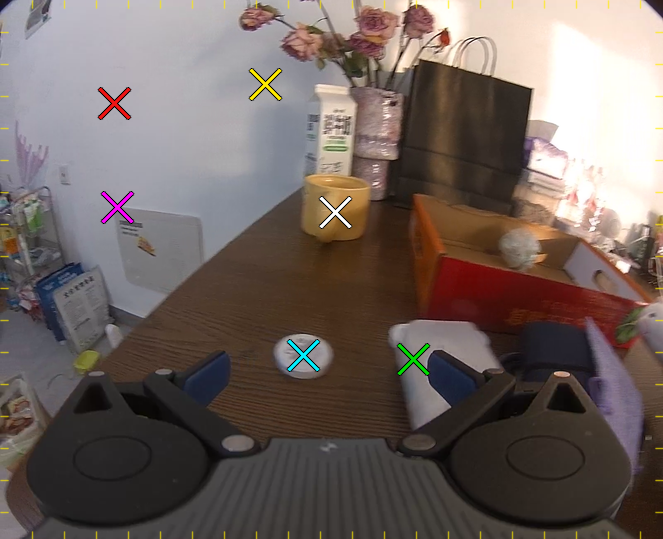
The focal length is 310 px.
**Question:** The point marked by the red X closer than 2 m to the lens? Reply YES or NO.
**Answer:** YES

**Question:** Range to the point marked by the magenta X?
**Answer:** 0.950 m

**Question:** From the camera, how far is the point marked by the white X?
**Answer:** 0.374 m

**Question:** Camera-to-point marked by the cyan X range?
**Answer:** 0.221 m

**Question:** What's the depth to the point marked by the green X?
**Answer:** 0.190 m

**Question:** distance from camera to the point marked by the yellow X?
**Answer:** 0.670 m

